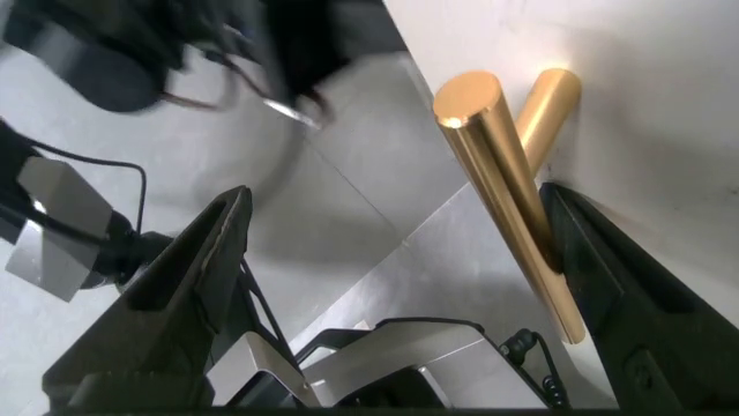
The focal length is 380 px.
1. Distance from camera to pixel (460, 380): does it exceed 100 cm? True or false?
False.
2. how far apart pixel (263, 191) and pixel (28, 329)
43.8 cm.
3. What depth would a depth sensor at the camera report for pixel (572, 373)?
64.2 cm.
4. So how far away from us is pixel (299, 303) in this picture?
94.1 cm.
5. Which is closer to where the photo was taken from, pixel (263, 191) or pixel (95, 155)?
Pixel (95, 155).
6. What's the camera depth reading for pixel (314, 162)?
71.7 cm.
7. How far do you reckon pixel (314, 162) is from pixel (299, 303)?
40.1 cm.
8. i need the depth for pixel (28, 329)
61.3 cm.
